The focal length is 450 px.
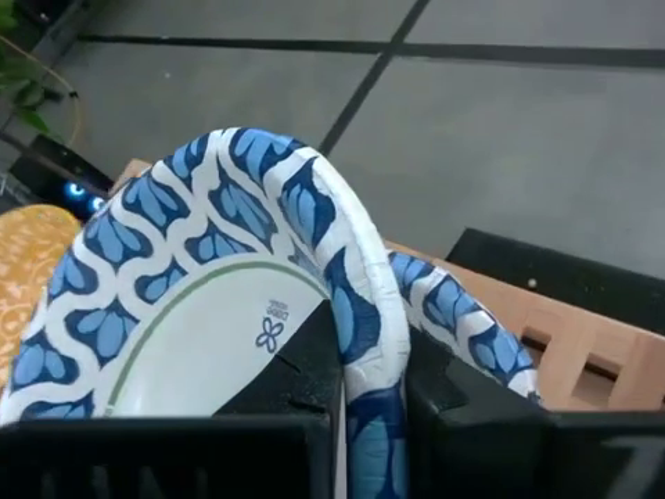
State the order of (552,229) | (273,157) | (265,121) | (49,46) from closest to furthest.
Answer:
(273,157) → (552,229) → (265,121) → (49,46)

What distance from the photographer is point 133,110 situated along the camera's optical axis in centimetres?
287.3

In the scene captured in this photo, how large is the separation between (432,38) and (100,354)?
197.9 centimetres

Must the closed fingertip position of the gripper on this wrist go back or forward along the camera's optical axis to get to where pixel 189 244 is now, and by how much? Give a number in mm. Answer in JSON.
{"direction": "forward", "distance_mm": 57}

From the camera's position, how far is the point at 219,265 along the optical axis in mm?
166

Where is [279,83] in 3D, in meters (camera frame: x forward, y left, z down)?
(2.221, 0.264, -0.817)

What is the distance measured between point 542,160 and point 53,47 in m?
4.59

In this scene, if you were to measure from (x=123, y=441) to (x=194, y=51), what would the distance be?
3208mm

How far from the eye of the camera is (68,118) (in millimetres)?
3307

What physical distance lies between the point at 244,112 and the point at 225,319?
2.23 m

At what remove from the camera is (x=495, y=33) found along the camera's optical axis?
5.578ft

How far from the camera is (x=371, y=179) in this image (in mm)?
1648

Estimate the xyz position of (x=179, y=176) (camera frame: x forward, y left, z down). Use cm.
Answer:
(15.4, 5.3, -2.5)

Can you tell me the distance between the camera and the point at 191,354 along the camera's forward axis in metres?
0.17

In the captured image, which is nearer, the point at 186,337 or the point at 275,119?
the point at 186,337

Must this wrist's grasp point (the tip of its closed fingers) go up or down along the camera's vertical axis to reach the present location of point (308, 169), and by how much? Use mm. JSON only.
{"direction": "up", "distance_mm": 37}

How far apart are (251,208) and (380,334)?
0.08 m

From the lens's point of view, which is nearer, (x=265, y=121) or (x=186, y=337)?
(x=186, y=337)

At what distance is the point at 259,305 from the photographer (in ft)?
0.52

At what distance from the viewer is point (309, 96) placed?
2.06m

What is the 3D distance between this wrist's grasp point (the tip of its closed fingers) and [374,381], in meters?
0.03

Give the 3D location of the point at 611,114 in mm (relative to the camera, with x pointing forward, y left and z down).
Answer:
(1333, -814, -394)

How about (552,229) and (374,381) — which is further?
(552,229)

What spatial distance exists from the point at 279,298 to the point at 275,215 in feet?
0.11

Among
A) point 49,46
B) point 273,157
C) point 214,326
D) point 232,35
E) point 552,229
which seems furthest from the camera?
point 49,46

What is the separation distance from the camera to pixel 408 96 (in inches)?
69.44

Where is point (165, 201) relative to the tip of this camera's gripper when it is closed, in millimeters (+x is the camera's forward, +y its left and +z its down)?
(51, 67, -36)
